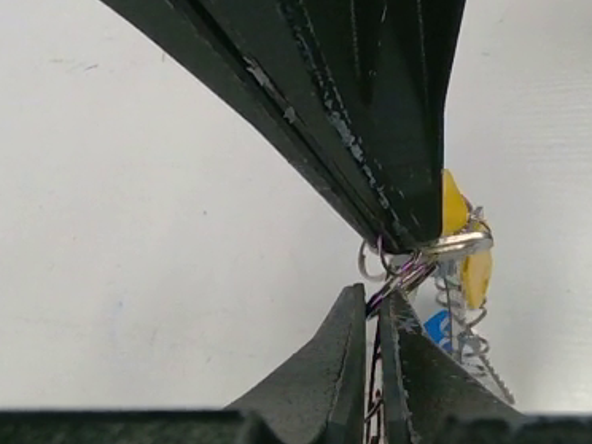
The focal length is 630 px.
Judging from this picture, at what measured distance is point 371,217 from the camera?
125mm

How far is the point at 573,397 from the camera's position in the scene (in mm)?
278

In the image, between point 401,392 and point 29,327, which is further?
point 29,327

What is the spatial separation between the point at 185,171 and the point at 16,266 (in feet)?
0.448

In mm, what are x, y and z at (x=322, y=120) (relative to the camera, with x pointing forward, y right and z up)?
(107, 5, 17)

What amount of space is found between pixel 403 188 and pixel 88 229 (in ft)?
1.213

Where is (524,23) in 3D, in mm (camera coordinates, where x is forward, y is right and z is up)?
(390, 148, 129)

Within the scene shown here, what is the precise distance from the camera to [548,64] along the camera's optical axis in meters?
0.369

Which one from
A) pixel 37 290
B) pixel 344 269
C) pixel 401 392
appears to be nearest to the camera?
pixel 401 392

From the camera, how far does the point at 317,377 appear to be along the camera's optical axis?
3.57 inches

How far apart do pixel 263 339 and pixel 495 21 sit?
0.252 metres

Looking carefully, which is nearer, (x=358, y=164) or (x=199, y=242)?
(x=358, y=164)

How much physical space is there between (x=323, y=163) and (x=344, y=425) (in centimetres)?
5.5

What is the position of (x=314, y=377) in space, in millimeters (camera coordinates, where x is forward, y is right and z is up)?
(91, 3, -23)

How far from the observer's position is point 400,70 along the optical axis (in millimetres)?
111

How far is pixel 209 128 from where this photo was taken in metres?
0.453

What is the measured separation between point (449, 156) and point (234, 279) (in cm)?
14.9

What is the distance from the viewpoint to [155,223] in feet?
1.413

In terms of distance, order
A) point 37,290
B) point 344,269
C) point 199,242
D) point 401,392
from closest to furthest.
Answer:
point 401,392 → point 344,269 → point 199,242 → point 37,290

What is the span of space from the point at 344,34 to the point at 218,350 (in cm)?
29.0

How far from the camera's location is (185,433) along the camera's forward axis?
0.034m

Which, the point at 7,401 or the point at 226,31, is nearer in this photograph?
the point at 226,31

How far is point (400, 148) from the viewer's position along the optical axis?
11.4 cm
